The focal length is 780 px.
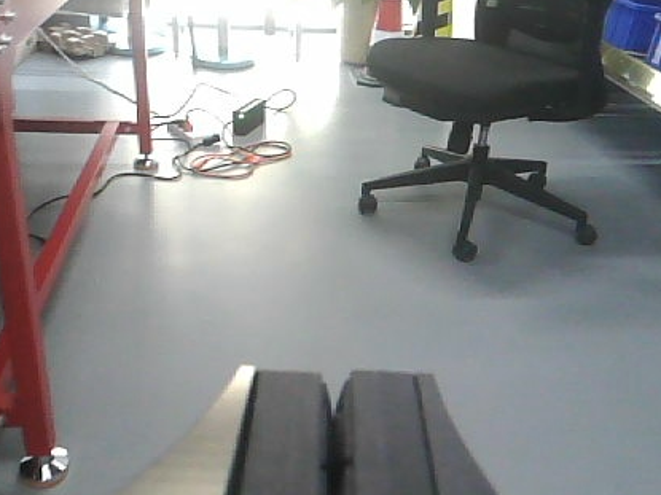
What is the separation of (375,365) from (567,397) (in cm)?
38.3

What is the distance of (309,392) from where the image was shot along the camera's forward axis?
11.1cm

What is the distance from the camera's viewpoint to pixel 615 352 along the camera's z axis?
66.12 inches

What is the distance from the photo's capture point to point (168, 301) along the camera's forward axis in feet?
5.993

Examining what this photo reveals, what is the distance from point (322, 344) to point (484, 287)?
47.0 cm

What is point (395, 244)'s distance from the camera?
207.4 cm

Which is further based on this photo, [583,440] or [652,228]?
[652,228]

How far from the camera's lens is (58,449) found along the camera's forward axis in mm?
1326

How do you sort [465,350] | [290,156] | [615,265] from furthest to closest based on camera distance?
1. [290,156]
2. [615,265]
3. [465,350]

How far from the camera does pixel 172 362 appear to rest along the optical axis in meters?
1.619

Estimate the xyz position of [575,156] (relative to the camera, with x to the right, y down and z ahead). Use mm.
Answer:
(848, -314, 2752)

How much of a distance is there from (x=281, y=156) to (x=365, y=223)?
1.967ft

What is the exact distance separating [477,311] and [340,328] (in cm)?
32.3

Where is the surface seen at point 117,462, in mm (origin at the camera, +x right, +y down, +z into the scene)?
(-355, 359, 1311)

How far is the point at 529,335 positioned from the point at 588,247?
522 millimetres

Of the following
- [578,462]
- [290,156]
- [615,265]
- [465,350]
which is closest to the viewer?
[578,462]

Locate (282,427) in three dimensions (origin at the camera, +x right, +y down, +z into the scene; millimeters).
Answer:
(-6, 24, 104)

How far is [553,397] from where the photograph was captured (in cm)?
152.6

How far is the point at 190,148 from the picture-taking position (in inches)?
101.38

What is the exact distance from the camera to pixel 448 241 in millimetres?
2105

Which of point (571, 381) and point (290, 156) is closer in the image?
point (571, 381)

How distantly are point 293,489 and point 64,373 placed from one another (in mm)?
1527

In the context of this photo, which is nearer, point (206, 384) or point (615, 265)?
point (206, 384)
